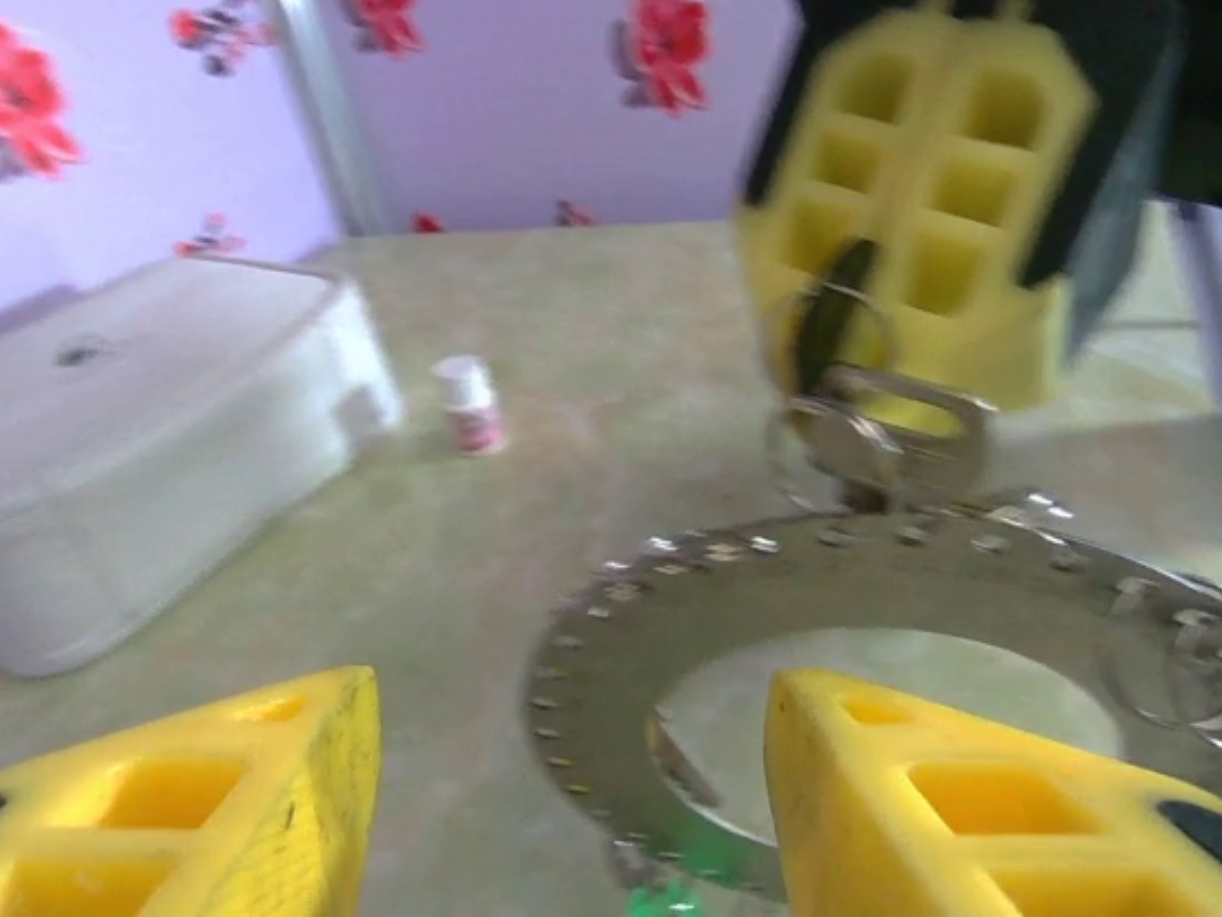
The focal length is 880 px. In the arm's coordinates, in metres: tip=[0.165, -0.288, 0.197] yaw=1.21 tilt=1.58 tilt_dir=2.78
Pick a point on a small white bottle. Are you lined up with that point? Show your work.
Small white bottle: pixel (468, 395)
Spot straight below the gripper: below the picture
Offset right in the picture: about -0.090 m
Offset up in the picture: about 0.336 m
Picture right, in the arm's axes = (cos(yaw), sin(yaw)) = (cos(1.21), sin(1.21)) = (0.353, 0.936)
Picture up, in the arm's axes = (-sin(yaw), cos(yaw)) = (-0.936, 0.353)
Move = offset right * picture right + offset up * picture up = -0.090 * (0.353, 0.936) + 0.336 * (-0.936, 0.353) = (-0.346, 0.034) m
Goal = tip + move = (0.165, -0.288) + (-0.346, 0.034) = (-0.181, -0.254) m
Distance to move = sqrt((-0.346)^2 + 0.034^2) = 0.348 m
Lined up (within 0.02 m)? 0.348 >= 0.02, so no
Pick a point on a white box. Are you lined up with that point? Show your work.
White box: pixel (50, 484)
Spot straight below the gripper: below the picture
Offset right in the picture: about -0.255 m
Offset up in the picture: about 0.237 m
Picture right, in the arm's axes = (cos(yaw), sin(yaw)) = (cos(1.21), sin(1.21)) = (0.353, 0.936)
Picture up, in the arm's axes = (-sin(yaw), cos(yaw)) = (-0.936, 0.353)
Move = offset right * picture right + offset up * picture up = -0.255 * (0.353, 0.936) + 0.237 * (-0.936, 0.353) = (-0.312, -0.155) m
Goal = tip + move = (0.165, -0.288) + (-0.312, -0.155) = (-0.147, -0.443) m
Distance to move = sqrt((-0.312)^2 + (-0.155)^2) = 0.348 m
Lined up (within 0.02 m)? 0.348 >= 0.02, so no
